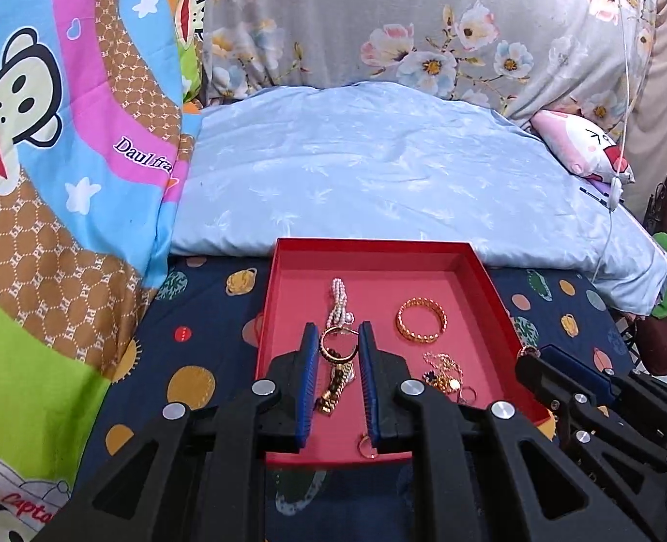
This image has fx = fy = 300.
(1) Which of these is closer to the viewer: the spot at pixel x=212, y=352 or the spot at pixel x=238, y=192?
Solution: the spot at pixel x=212, y=352
(2) Looking at this photo, would you say the spot at pixel x=495, y=225 is nearer to the camera than the spot at pixel x=126, y=392? (Y/N)
Solution: N
(3) What distance is the spot at pixel x=542, y=136 from the camera at?
Solution: 835 millimeters
(4) The spot at pixel x=495, y=225 and the spot at pixel x=90, y=322: distance?
Solution: 553 millimeters
(5) What depth would a depth sensor at the camera report for the spot at pixel x=145, y=311?
Solution: 303 millimeters
(6) Between the spot at pixel x=145, y=311 and the spot at pixel x=126, y=392, what's the distance?
Solution: 107 millimeters
(7) How far from the camera would you say the spot at pixel x=90, y=322 is?
Solution: 230 millimeters
